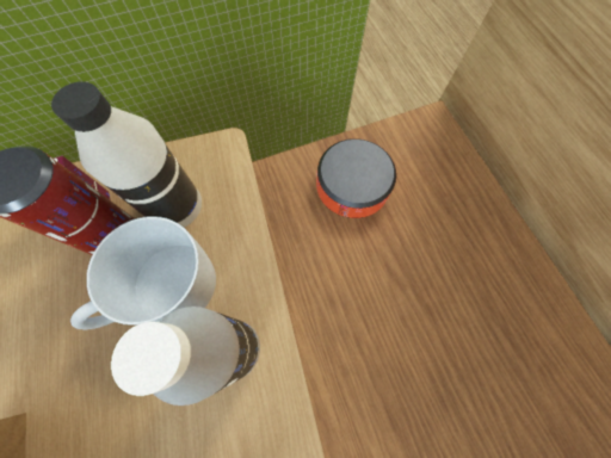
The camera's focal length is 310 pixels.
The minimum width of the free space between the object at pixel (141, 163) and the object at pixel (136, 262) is 1.6 cm.
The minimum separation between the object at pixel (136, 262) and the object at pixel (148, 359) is 1.6 cm.
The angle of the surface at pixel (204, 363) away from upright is 23 deg.
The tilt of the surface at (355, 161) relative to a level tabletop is 0 deg.
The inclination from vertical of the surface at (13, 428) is 0 deg.
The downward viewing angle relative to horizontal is 70 deg.
